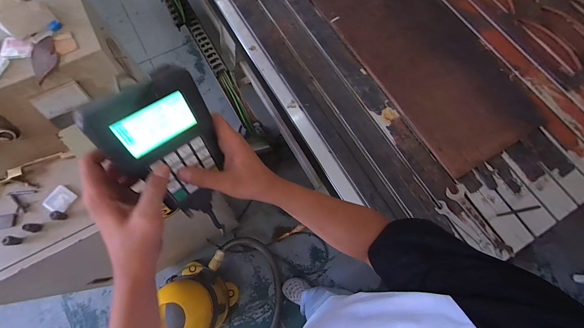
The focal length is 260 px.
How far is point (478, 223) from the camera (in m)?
0.797
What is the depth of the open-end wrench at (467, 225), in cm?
79.9
